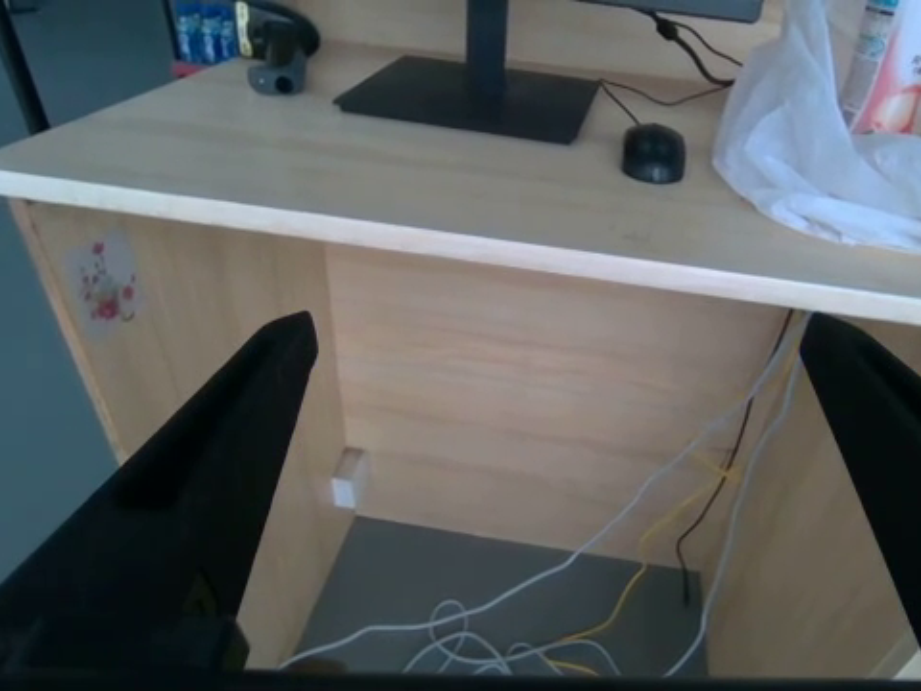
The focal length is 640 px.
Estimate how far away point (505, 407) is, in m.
1.14
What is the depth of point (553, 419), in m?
1.15
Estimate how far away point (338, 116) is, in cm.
57.4
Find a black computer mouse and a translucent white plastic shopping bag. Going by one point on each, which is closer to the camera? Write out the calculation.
Black computer mouse: pixel (653, 164), depth ≈ 50.9 cm
Translucent white plastic shopping bag: pixel (887, 190), depth ≈ 42.1 cm
Comparison: 42.1 < 50.9
Answer: translucent white plastic shopping bag
